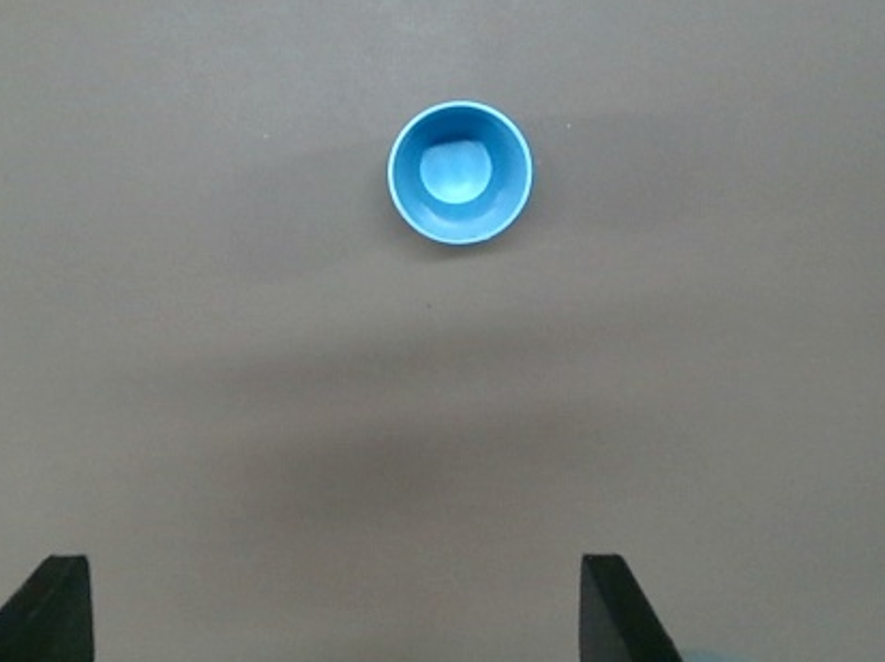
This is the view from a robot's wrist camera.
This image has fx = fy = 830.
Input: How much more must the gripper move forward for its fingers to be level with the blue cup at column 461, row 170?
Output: Approx. 0.41 metres.
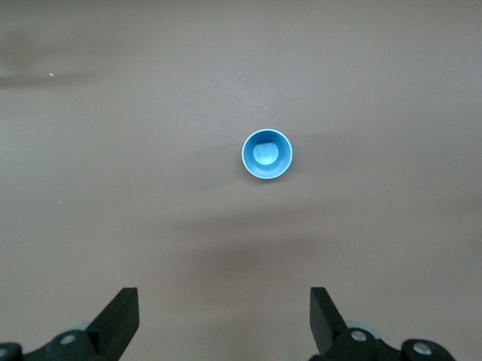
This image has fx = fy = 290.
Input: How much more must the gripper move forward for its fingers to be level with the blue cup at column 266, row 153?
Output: Approx. 0.41 metres.
